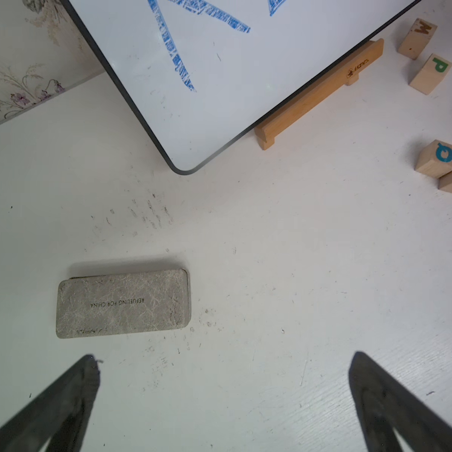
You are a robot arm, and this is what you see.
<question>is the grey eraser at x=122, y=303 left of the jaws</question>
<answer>Yes</answer>
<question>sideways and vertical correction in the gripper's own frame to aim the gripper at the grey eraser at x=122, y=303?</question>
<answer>It's 123 mm to the left and 130 mm down in the gripper's frame.</answer>
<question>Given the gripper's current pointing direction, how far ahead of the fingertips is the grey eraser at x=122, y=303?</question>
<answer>The grey eraser at x=122, y=303: 169 mm.</answer>
